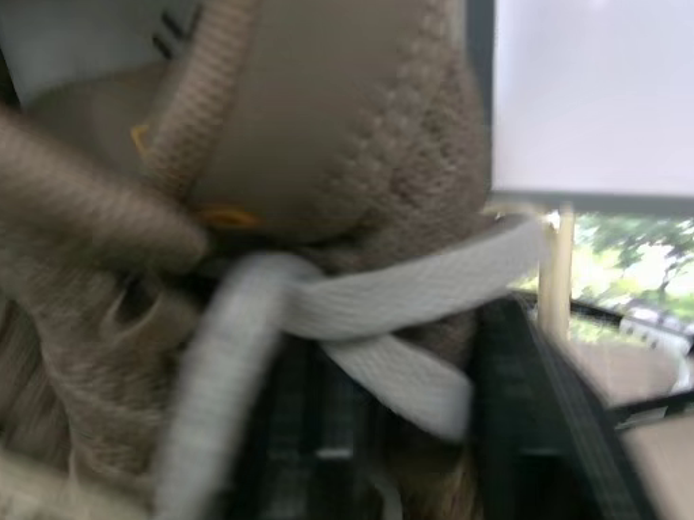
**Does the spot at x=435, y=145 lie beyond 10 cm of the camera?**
no

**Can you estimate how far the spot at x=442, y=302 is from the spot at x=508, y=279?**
~1.0 cm

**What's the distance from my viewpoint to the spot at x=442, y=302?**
~6.3 cm

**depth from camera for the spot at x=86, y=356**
~7.2 cm

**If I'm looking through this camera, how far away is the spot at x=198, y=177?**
~5.8 cm

